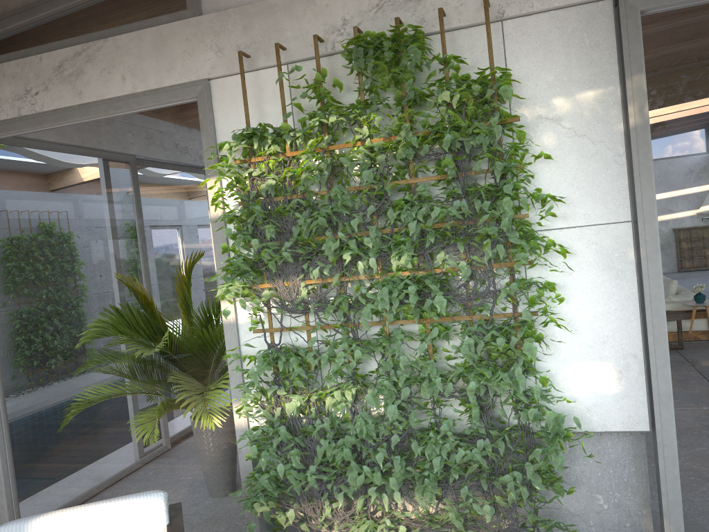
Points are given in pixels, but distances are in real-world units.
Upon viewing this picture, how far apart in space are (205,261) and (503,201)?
1.65 metres

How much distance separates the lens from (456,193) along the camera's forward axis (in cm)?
277

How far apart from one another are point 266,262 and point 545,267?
1297mm

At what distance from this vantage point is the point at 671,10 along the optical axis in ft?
8.56

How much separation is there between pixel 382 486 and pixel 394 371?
1.82 ft

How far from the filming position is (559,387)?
2.83m

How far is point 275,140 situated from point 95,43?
126 centimetres

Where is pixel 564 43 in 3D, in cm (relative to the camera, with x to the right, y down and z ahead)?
(93, -98, 272)

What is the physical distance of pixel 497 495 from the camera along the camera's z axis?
2810 millimetres

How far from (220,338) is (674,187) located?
2.35 meters

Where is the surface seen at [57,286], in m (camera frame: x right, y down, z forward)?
(-1.77, 0.12, 3.65)

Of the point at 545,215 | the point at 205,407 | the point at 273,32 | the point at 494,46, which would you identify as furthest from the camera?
the point at 205,407

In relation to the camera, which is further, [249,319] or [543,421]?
[249,319]

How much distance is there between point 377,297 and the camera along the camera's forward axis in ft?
9.21

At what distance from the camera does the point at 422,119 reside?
2929mm

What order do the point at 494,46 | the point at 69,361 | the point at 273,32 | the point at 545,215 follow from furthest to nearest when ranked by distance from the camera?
the point at 69,361, the point at 273,32, the point at 494,46, the point at 545,215

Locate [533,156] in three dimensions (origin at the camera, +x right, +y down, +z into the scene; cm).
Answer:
(79, -48, 271)

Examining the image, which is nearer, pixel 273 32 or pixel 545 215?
pixel 545 215

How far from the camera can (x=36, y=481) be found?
150 inches

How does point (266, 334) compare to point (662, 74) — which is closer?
point (662, 74)

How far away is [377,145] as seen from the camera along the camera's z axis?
9.26ft

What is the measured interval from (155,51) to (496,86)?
1.83 metres

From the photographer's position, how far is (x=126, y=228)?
3484 millimetres
